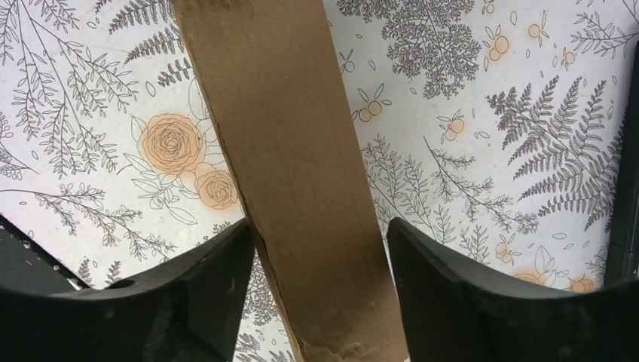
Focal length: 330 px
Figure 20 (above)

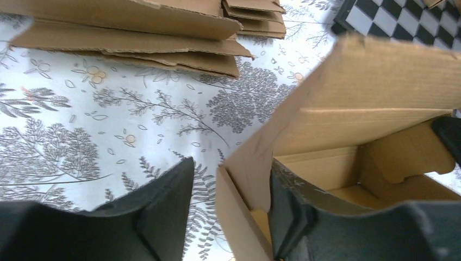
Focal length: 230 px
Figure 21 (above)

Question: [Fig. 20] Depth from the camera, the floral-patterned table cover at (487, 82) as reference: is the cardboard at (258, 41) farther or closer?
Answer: Closer

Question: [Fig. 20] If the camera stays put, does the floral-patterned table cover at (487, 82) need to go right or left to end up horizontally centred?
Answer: Left

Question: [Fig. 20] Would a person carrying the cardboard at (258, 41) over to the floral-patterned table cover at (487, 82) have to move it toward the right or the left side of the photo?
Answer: Right

